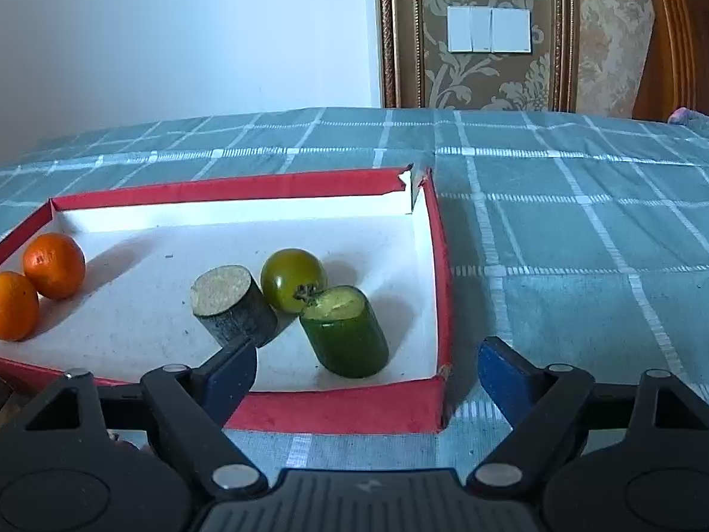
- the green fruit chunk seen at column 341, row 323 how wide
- Around 3.0 centimetres, I'd say.
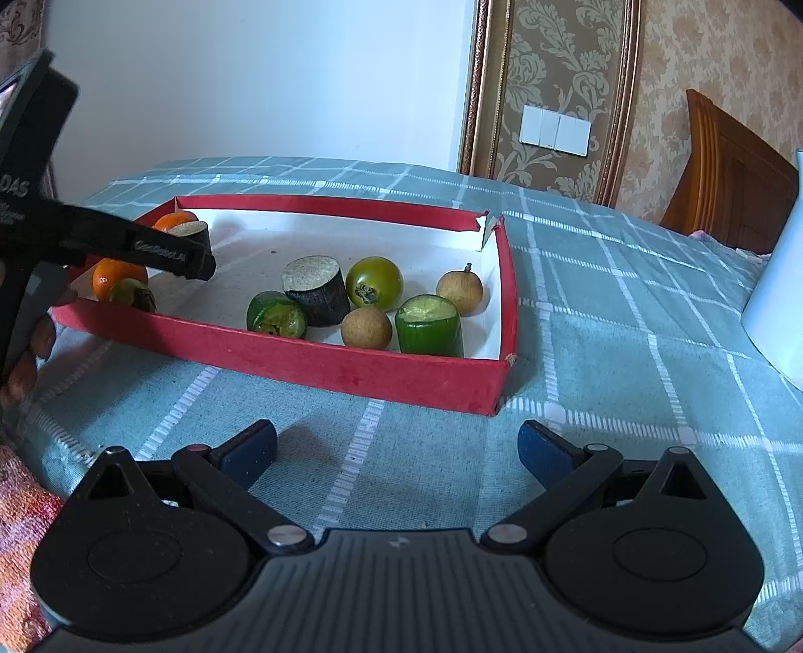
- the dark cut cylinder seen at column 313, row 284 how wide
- Around 3.1 centimetres, I'd say.
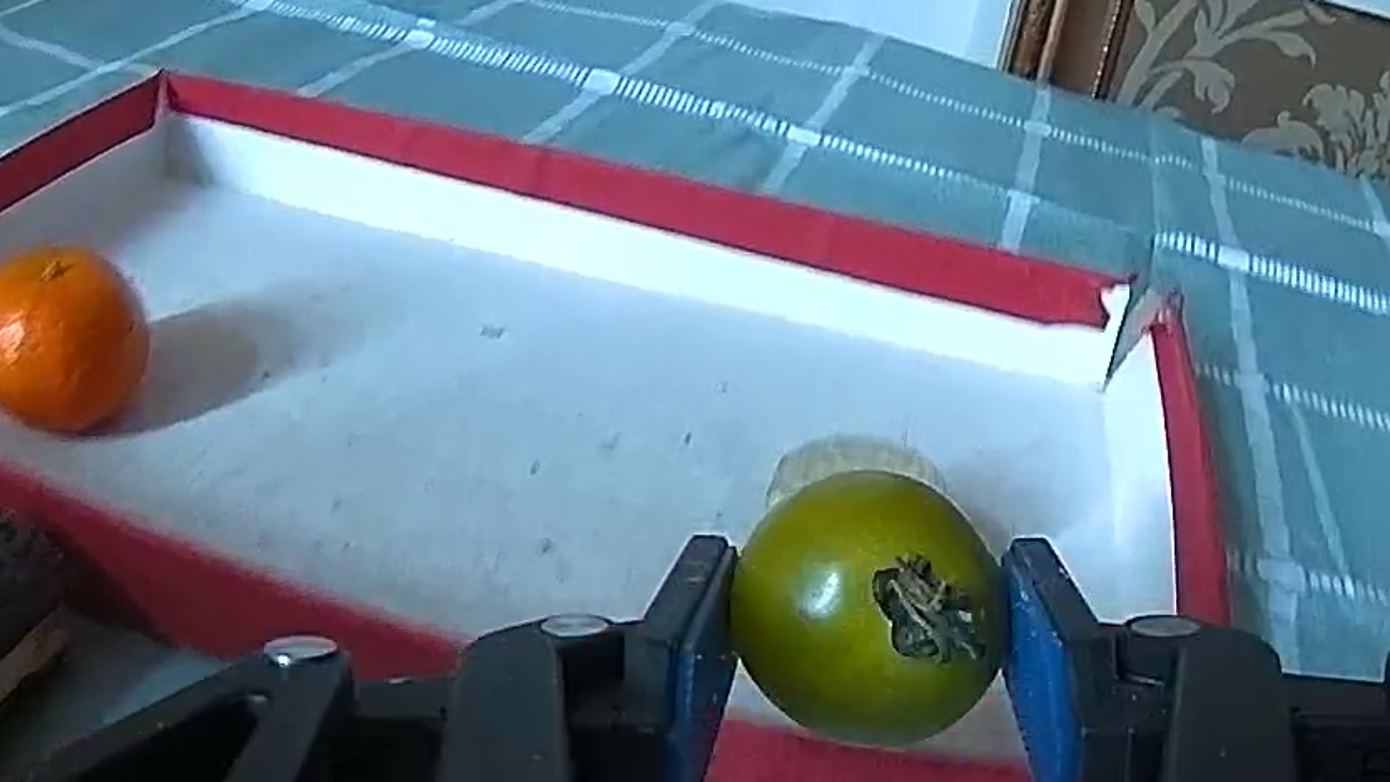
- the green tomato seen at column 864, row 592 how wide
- Around 2.8 centimetres, I'd say.
